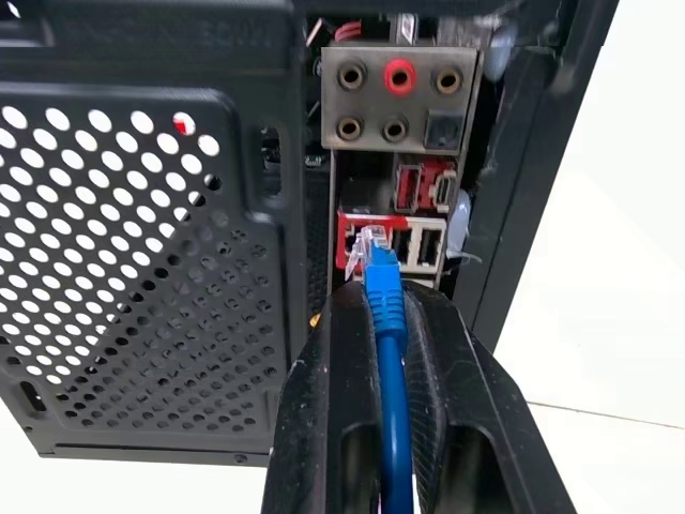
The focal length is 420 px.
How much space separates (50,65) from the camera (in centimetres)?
9.8

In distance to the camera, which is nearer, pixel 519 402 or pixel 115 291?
pixel 519 402

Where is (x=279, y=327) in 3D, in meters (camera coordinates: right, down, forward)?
(-0.020, 0.024, 0.145)

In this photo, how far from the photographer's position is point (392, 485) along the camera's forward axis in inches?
2.50

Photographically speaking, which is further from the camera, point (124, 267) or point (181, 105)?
point (124, 267)

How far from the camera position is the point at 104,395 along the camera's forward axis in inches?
6.43

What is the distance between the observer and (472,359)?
6.6 cm

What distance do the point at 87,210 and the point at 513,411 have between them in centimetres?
11.9

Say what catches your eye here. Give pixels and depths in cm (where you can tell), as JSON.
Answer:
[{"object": "blue ethernet cable", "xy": [391, 418]}, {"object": "red-framed port", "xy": [349, 229], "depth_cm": 12.3}]

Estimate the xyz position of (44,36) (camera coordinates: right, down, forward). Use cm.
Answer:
(-6.6, -5.0, 9.4)

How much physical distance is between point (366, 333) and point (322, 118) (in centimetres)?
6.1

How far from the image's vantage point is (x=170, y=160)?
0.112 m

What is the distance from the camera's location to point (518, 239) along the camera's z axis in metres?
0.128

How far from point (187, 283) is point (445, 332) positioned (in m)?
0.092

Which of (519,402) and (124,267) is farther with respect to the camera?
(124,267)

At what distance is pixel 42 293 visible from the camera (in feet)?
0.442

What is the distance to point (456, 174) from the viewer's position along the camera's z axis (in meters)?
0.115

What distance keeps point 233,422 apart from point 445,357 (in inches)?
5.31
